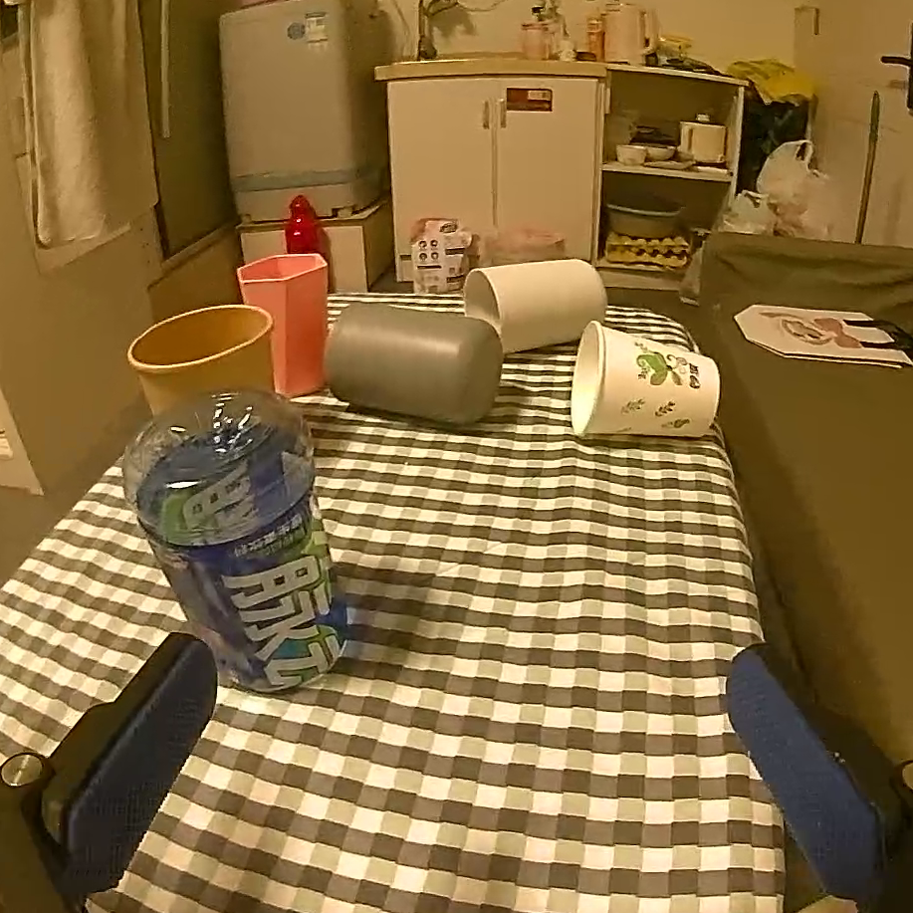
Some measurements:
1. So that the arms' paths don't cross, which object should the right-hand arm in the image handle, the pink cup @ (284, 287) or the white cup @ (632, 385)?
the white cup
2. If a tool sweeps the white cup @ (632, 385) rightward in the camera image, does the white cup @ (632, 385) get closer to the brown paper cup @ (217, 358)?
no
